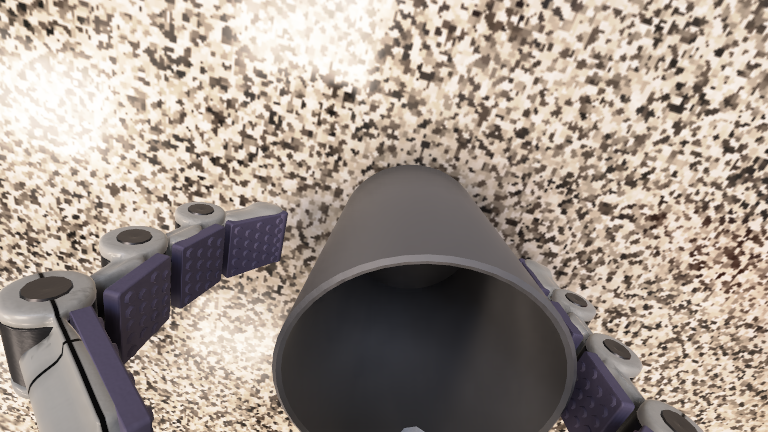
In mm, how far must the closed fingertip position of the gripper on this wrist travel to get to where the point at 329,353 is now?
49

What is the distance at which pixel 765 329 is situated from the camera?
203 millimetres

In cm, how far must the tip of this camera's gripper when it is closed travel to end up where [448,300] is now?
5.3

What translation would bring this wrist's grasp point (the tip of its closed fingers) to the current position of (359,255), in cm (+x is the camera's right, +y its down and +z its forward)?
(-0.8, -0.4, -6.4)

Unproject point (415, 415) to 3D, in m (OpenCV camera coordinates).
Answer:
(0.012, 0.076, 0.127)

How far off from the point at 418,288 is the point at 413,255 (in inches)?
4.87

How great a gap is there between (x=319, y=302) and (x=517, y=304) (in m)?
0.08

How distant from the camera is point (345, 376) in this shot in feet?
0.43

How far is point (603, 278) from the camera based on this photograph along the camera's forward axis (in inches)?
7.62

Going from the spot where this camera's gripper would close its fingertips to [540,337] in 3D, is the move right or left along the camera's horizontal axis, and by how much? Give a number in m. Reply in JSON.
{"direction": "right", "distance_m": 0.048}

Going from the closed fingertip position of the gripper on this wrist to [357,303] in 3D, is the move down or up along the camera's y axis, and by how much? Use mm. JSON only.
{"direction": "down", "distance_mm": 30}

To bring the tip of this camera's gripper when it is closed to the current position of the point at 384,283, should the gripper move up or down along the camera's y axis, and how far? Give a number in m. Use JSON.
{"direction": "down", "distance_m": 0.026}

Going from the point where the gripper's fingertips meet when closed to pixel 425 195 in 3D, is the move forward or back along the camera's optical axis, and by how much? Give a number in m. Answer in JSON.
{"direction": "back", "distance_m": 0.027}

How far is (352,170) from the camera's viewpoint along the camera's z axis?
0.17 metres

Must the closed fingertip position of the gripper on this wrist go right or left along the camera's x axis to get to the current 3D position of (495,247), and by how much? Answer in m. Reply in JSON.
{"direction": "right", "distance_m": 0.030}

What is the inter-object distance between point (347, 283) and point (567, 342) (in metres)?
0.11

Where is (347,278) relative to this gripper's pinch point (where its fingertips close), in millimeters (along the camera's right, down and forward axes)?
(-10, 1, -68)

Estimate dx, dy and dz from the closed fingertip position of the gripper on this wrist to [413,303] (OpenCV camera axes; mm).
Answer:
(15, 34, 36)

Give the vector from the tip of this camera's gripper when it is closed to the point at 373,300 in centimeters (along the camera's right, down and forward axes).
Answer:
(-0.7, 3.1, 3.1)

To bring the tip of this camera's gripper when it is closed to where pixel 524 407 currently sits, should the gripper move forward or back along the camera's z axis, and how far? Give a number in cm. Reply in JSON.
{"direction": "back", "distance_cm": 4.1}
